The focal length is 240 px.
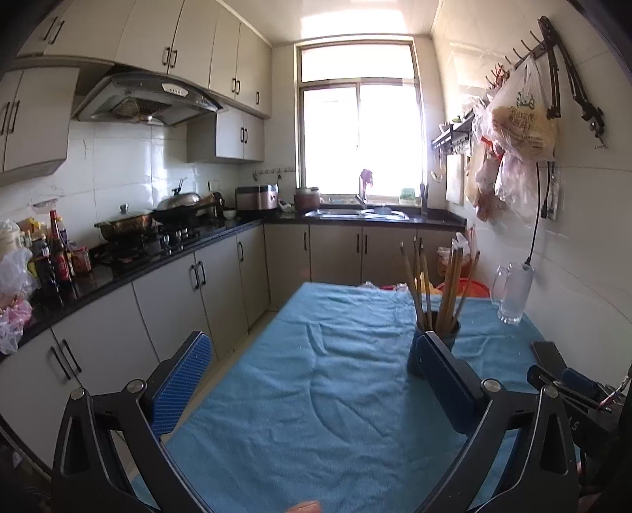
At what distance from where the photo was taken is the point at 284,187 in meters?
2.190

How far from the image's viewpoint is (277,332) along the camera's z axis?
0.517m

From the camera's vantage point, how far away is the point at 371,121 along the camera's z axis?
6.213ft

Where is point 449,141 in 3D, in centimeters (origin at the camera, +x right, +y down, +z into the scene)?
(90.7, -81.8, 130.3)

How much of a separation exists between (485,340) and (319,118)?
2.238 metres

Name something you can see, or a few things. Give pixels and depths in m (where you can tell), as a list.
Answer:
- dark holder (450,340)
- desk (316,374): 0.394 m
- chopsticks (449,296): 0.385 m
- glass mug (513,294)

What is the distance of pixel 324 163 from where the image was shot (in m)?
2.149

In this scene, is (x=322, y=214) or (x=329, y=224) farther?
(x=322, y=214)

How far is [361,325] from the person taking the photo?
1.778 feet

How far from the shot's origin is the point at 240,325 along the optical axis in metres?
1.553

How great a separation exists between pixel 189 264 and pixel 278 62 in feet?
7.052

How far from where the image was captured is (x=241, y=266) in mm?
1525

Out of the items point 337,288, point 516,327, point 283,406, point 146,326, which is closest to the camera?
point 283,406

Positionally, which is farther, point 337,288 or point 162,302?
point 162,302

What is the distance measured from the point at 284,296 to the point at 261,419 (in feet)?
5.376

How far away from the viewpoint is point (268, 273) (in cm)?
189.6

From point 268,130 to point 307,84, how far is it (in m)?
0.610

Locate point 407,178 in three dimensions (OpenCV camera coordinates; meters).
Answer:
(0.829, -0.756, 1.964)
